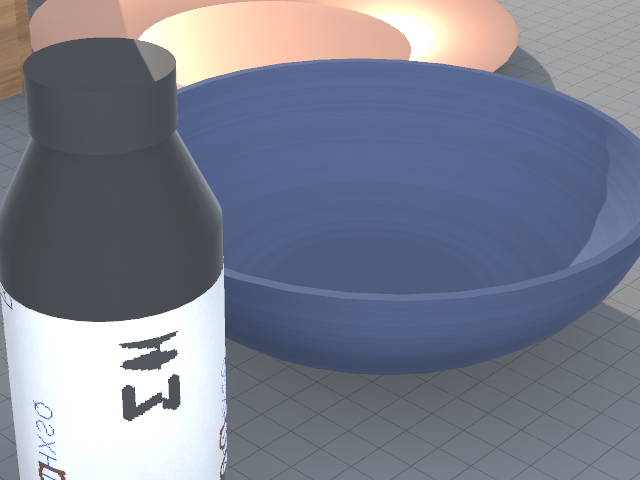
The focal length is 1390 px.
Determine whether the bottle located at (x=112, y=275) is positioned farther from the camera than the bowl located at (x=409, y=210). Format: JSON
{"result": false}
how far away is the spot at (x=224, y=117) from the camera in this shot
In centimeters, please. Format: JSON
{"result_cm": 44.9}
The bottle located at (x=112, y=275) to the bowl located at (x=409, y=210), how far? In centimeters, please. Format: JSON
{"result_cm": 19.5}
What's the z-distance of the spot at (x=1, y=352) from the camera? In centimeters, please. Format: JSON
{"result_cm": 38.7}
